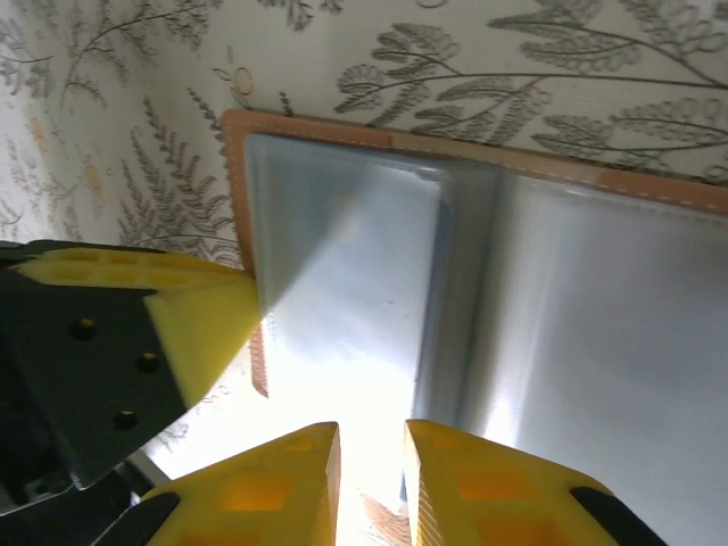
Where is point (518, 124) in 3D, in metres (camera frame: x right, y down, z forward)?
(0.029, -0.028, 0.084)

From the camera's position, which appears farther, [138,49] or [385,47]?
[138,49]

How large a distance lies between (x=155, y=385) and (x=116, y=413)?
0.012 meters

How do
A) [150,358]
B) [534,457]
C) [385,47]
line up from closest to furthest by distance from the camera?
1. [534,457]
2. [385,47]
3. [150,358]

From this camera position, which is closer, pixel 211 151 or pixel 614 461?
pixel 614 461

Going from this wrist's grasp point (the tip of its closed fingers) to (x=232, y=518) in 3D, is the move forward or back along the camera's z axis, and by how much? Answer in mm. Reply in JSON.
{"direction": "back", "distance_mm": 35}

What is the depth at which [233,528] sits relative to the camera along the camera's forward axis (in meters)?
0.058

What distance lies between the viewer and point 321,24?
0.340 ft

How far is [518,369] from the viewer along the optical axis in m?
0.097

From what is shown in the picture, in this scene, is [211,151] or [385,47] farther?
[211,151]

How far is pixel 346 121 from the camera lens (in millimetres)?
108

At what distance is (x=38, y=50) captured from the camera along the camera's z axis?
20.0 cm

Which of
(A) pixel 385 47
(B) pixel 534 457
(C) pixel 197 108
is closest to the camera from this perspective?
(B) pixel 534 457

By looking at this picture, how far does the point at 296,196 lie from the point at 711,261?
86 millimetres

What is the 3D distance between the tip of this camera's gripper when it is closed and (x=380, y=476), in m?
0.041

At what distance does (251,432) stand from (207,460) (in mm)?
67

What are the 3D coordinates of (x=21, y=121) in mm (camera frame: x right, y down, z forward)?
(-192, -84, 243)

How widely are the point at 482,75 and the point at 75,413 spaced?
0.124m

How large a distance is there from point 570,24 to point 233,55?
9.0 centimetres

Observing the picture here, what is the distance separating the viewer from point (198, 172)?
0.506 ft

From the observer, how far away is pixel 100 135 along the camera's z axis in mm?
190

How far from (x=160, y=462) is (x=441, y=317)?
10.82 inches

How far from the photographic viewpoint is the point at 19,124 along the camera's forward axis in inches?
9.69

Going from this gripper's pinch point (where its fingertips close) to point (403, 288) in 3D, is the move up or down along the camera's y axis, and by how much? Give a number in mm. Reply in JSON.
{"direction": "up", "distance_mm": 32}

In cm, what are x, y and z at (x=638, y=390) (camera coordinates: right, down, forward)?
(5.0, 2.2, 8.2)

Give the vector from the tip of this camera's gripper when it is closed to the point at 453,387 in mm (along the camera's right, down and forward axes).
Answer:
(20, -8, 14)

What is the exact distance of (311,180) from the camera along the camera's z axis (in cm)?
10.8
